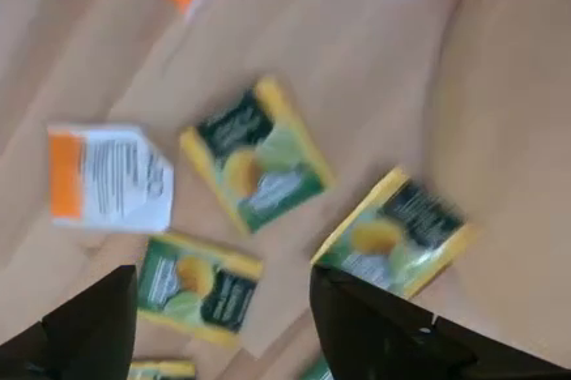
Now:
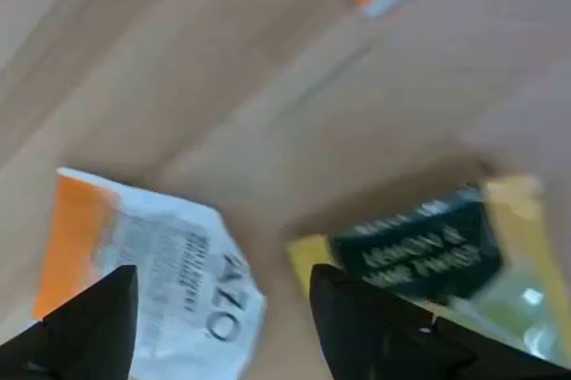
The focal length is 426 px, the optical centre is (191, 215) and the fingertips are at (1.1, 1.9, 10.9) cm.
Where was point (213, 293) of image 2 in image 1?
[146, 173]
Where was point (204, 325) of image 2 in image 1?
[146, 189]
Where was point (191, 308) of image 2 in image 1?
[137, 184]
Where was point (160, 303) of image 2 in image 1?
[120, 186]
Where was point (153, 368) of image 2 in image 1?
[124, 223]
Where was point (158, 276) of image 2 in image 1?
[116, 171]
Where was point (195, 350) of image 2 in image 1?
[144, 203]
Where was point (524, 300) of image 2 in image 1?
[285, 137]
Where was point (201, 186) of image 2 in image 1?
[130, 114]
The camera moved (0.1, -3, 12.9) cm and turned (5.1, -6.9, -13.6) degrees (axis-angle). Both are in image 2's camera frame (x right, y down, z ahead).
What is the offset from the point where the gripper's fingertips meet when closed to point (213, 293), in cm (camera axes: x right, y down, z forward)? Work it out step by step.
Match in image 1: (146, 173)
Lens distortion: small
With the camera's turn undone = (146, 173) rotated by (-5.1, 6.9, 13.6) degrees = (204, 208)
Shift in y = 208 − 293 = -85 px
Pixels from centre = 208 − 215 = -7 px
Depth = (focal length × move down − pixels from centre × move ahead) / shift = (426 × (-3) − (-7) × 12.9) / (-85) = (-1278 − (-90.3)) / (-85) = -1187.7 / (-85) = 14.0 cm
Right of the camera = (x − centre x) × depth / focal length = (213 − 191) × 14.0 / 426 = 0.7 cm
Down from the camera = (y − centre y) × depth / focal length = (293 − 215) × 14.0 / 426 = 2.6 cm
Offset = (right, down, depth) − fingertips = (0.7, 2.6, 14.0) − (1.1, 1.9, 10.9) = (-0.4, 0.7, 3.1) cm
Between the fingers? no
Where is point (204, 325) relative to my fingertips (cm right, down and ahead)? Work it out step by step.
Match in image 1: (146, 189)
Lens distortion: small
With the camera's turn undone = (146, 189) rotated by (-5.1, 6.9, 13.6) degrees = (200, 223)
Shift in y = 223 − 325 = -102 px
Pixels from centre = 223 − 215 = 8 px
Depth = (focal length × move down − pixels from centre × move ahead) / shift = (426 × (-3) − 8 × 12.9) / (-102) = (-1278 − 103.2) / (-102) = -1381.2 / (-102) = 13.5 cm
Right of the camera = (x − centre x) × depth / focal length = (204 − 191) × 13.5 / 426 = 0.4 cm
Down from the camera = (y − centre y) × depth / focal length = (325 − 215) × 13.5 / 426 = 3.5 cm
Offset = (right, down, depth) − fingertips = (0.4, 3.5, 13.5) − (1.1, 1.9, 10.9) = (-0.7, 1.6, 2.6) cm
Between the fingers? no
